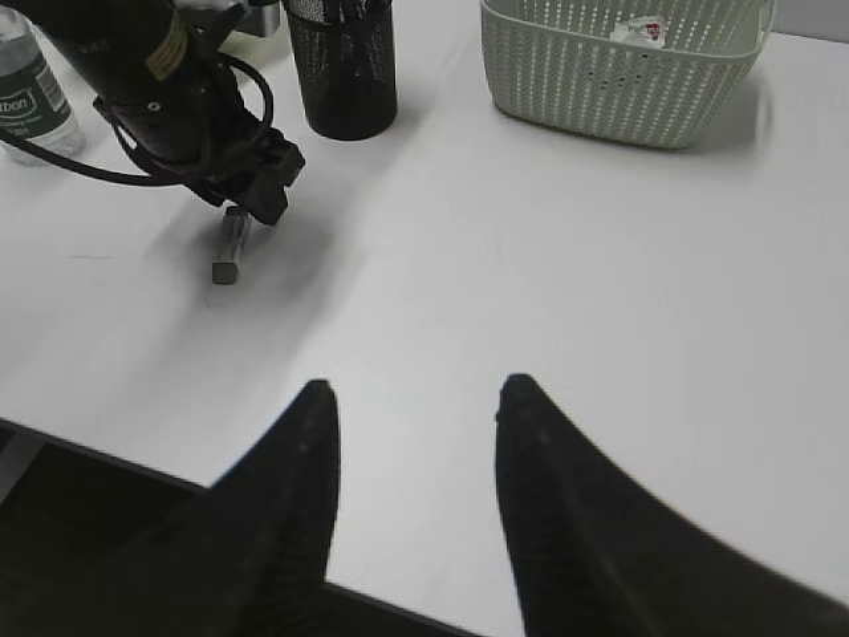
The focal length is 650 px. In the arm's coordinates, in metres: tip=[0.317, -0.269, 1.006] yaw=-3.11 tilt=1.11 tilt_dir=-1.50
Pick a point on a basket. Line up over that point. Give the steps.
Basket: pixel (559, 73)
Where the gripper would land: below the picture
Error right in the picture: about 0.095 m
Error up in the picture: about 0.362 m
Picture right, in the arm's axes = (cos(yaw), sin(yaw)) = (cos(-3.11), sin(-3.11)) = (-1.000, -0.032)
Picture up, in the arm's axes = (-sin(yaw), cos(yaw)) = (0.032, -1.000)
Move = error right * picture right + error up * picture up = 0.095 * (-1.000, -0.032) + 0.362 * (0.032, -1.000) = (-0.083, -0.365) m
Target = tip + move = (0.317, -0.269) + (-0.083, -0.365) = (0.234, -0.634) m
Length of the move = sqrt((-0.083)^2 + (-0.365)^2) = 0.374 m
Already lined up (within 0.02 m)? 0.374 >= 0.02, so no
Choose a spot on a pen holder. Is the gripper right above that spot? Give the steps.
Pen holder: pixel (342, 43)
Where the gripper would land: below the picture
Error right in the picture: about -0.057 m
Error up in the picture: about 0.367 m
Picture right, in the arm's axes = (cos(yaw), sin(yaw)) = (cos(-3.11), sin(-3.11)) = (-1.000, -0.032)
Picture up, in the arm's axes = (-sin(yaw), cos(yaw)) = (0.032, -1.000)
Move = error right * picture right + error up * picture up = -0.057 * (-1.000, -0.032) + 0.367 * (0.032, -1.000) = (0.069, -0.365) m
Target = tip + move = (0.317, -0.269) + (0.069, -0.365) = (0.386, -0.634) m
Length of the move = sqrt(0.069^2 + (-0.365)^2) = 0.371 m
Lined up (within 0.02 m)? 0.371 >= 0.02, so no
